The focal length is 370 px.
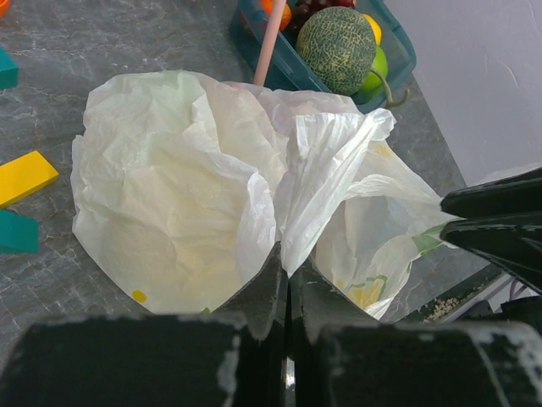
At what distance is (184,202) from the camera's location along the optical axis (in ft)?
0.900

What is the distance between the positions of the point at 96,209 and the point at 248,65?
31.4 centimetres

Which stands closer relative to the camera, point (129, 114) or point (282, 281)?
point (282, 281)

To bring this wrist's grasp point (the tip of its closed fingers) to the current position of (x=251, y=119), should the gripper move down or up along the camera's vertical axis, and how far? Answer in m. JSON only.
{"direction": "up", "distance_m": 0.090}

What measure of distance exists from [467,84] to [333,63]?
47.0 cm

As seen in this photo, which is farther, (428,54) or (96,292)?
(428,54)

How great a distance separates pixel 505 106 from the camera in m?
0.725

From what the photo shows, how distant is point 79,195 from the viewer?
277mm

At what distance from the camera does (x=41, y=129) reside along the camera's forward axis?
32.0cm

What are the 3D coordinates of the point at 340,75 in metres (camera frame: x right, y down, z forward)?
(0.093, -0.170, 0.484)

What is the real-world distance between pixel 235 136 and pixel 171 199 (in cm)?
7.4

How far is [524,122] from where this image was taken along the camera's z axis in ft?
2.301

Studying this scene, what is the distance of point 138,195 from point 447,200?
0.207 meters

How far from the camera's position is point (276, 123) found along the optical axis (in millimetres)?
351

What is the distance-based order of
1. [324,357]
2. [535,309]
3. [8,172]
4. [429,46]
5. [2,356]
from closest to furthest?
[324,357] < [2,356] < [8,172] < [535,309] < [429,46]

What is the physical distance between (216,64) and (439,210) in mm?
353

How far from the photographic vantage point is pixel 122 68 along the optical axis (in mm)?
390

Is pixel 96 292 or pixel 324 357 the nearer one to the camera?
pixel 324 357

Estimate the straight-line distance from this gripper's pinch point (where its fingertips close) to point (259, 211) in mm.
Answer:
90

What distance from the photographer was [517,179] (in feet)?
0.593

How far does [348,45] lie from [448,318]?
1.370 ft

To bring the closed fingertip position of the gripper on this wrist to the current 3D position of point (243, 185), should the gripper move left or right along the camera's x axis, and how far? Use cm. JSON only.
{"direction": "left", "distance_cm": 2.7}

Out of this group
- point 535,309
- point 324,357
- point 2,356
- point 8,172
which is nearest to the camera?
point 324,357

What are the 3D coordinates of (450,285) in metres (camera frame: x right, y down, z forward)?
(0.296, 0.134, 0.581)

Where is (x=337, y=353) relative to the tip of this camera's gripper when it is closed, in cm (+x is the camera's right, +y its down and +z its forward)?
(-0.2, -0.6, -11.7)

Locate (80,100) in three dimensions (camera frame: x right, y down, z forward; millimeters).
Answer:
(-175, -95, 350)

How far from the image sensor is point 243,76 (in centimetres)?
49.0
